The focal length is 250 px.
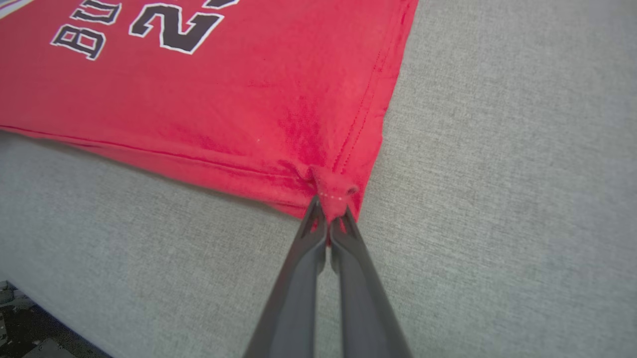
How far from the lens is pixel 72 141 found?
162mm

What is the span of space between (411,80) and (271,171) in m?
0.109

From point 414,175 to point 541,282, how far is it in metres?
0.082

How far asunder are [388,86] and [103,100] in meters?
0.200

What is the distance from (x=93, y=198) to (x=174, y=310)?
0.094 meters

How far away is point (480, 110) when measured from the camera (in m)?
0.148

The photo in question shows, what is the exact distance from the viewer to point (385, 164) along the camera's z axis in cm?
14.3

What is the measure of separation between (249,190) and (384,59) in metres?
0.121

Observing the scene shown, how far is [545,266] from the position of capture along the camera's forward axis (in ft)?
0.392

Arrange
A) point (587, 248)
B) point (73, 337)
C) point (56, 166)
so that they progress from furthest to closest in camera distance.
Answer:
point (56, 166) > point (73, 337) > point (587, 248)

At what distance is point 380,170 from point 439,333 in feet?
0.288

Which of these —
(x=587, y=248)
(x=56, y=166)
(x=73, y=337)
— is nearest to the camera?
(x=587, y=248)

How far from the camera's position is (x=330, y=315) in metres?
0.125

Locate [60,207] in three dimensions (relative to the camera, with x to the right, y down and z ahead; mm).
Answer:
(-176, 20, 161)

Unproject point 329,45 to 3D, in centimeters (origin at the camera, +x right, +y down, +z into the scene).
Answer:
(0.9, -9.1, 16.6)

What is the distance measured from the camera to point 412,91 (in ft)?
0.511

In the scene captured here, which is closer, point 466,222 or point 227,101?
point 466,222

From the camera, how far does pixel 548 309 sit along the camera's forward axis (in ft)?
0.375

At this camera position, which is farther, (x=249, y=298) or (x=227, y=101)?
(x=227, y=101)

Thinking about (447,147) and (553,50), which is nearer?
(447,147)

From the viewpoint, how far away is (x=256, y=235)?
0.139 metres

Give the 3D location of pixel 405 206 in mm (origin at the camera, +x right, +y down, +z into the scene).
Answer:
(49, 16, 135)

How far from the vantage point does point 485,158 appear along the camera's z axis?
0.138 m
